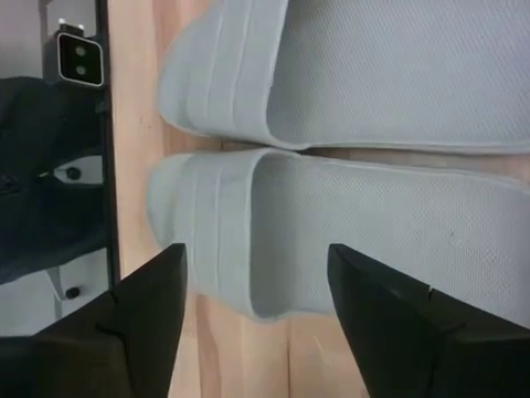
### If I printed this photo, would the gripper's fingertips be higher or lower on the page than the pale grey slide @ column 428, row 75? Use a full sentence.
The gripper's fingertips are lower in the photo.

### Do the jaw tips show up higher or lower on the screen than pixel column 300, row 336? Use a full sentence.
The jaw tips are higher in the shot.

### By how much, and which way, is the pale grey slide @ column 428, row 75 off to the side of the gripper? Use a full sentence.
The left/right displacement of the pale grey slide @ column 428, row 75 relative to the tool tip is 8.8 cm to the right.

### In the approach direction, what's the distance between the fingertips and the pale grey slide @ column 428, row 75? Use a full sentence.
In the gripper's forward direction, the gap from the tips to the pale grey slide @ column 428, row 75 measures 9.2 cm.

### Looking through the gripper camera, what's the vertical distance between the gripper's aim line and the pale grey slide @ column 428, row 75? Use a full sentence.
The up/down move of the end effector in its own frame that lines it up with the pale grey slide @ column 428, row 75 is 4.9 cm up.

